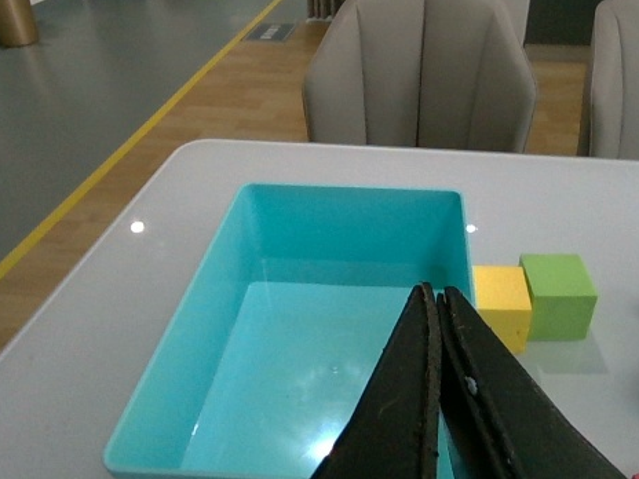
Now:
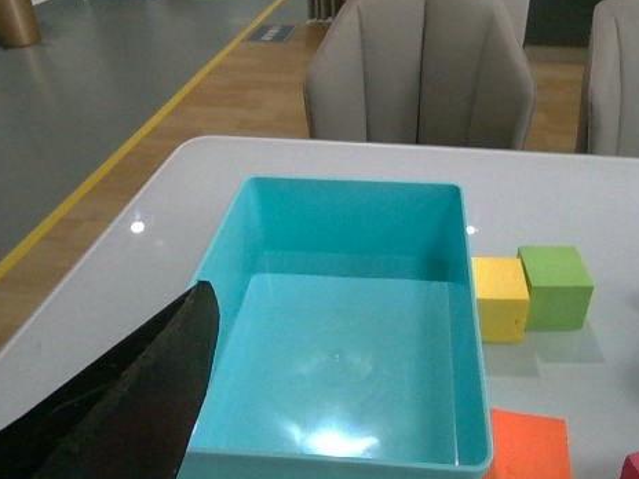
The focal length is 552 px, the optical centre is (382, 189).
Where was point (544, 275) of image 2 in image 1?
[547, 285]
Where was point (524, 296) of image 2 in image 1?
[526, 306]
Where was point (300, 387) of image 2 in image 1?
[298, 400]
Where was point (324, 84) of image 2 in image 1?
[322, 86]
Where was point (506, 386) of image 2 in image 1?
hidden
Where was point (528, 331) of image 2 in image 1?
[530, 341]
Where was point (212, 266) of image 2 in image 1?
[208, 274]
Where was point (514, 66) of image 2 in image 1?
[515, 67]
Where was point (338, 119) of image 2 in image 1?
[336, 121]
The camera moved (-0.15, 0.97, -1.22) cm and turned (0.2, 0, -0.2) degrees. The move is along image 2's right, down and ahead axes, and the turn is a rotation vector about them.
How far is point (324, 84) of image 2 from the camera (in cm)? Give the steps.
Match in image 1: (322, 86)
Lens distortion: small
With the camera's turn undone = (322, 86) rotated by (-0.2, 0, 0.2) degrees = (322, 88)
Shift in y = 88 − 84 = 4 px, too small to triangulate
Depth ≈ 100.3 cm
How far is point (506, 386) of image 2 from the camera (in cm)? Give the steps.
Match in image 1: hidden, so can't triangulate
Depth ≈ 50.2 cm
